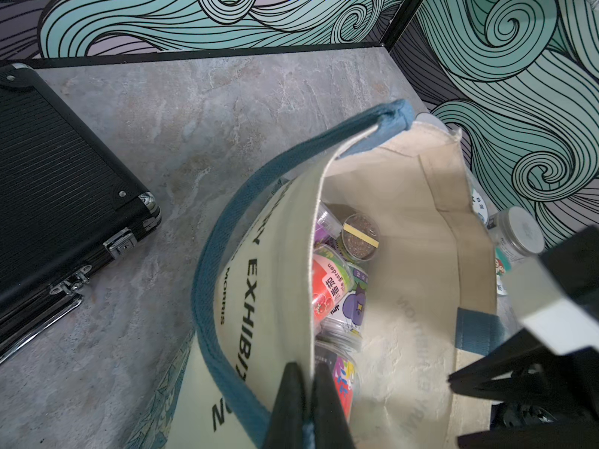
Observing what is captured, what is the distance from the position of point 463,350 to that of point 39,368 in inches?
16.71

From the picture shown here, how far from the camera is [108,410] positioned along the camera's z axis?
9.56 inches

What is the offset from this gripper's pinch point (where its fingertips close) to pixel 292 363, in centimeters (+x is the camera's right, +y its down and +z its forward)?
(-0.4, -0.5, -0.3)

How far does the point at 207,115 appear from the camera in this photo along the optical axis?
41.4cm

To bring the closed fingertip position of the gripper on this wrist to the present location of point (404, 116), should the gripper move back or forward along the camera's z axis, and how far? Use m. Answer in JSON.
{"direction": "forward", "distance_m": 0.053}

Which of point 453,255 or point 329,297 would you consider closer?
point 329,297

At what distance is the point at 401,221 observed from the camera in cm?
30.3

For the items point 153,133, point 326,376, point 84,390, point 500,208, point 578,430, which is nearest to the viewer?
point 326,376

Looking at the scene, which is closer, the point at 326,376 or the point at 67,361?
the point at 326,376

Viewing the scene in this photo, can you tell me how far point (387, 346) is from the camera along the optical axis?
0.978 ft

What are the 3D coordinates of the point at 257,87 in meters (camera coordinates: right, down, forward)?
(-0.078, -0.239, 0.475)

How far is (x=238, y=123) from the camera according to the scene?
429 mm

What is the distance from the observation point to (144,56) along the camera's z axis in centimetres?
42.7

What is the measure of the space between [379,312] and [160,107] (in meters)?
0.420

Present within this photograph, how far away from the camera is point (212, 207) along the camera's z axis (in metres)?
0.358

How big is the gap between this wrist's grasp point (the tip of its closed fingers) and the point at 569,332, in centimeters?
12.4

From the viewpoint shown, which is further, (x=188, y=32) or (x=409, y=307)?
(x=188, y=32)

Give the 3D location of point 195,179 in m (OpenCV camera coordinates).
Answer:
(-0.149, -0.061, 0.366)

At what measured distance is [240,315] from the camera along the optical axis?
125mm

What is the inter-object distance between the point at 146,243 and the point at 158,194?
2.62 inches

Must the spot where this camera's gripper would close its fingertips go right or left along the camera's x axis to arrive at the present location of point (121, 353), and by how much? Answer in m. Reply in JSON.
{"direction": "left", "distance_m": 0.187}

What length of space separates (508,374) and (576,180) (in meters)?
0.585

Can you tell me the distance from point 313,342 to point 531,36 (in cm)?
73.6

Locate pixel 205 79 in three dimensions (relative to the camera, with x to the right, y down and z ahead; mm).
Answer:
(-161, -232, 439)

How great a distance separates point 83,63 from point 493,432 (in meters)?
0.618

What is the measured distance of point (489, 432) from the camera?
159mm

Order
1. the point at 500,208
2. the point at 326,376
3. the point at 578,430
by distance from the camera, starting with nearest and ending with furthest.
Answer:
the point at 326,376, the point at 578,430, the point at 500,208
